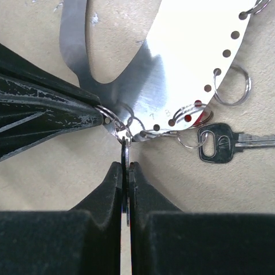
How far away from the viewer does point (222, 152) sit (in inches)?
5.85

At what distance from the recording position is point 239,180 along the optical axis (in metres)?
0.147

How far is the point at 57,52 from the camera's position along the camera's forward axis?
0.584 feet

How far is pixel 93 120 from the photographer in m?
0.151

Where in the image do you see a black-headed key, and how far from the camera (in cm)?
(219,143), 14.9 cm

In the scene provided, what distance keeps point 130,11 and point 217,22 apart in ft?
0.179

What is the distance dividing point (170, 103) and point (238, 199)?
70 mm

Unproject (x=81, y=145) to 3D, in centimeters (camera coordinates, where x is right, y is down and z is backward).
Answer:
(-4.1, 0.6, -18.1)

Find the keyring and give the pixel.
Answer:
(170,59)

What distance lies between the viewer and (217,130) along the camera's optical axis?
0.148m

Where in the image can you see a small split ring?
[115,122]

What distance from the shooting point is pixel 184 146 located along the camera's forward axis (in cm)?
15.6

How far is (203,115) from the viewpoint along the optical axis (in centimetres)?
14.7

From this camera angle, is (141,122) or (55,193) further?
(55,193)

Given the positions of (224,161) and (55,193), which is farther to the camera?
(55,193)

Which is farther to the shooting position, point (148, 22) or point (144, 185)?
point (148, 22)

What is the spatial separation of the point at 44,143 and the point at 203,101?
12.5 cm

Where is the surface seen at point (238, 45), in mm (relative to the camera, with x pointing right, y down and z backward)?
(52, -48, -132)

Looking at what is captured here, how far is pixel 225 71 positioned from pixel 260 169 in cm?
5.8

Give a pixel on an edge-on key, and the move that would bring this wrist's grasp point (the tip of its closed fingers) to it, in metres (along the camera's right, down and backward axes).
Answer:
[126,150], offset (0.001, -0.010, 0.006)

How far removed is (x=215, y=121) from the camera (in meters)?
0.148
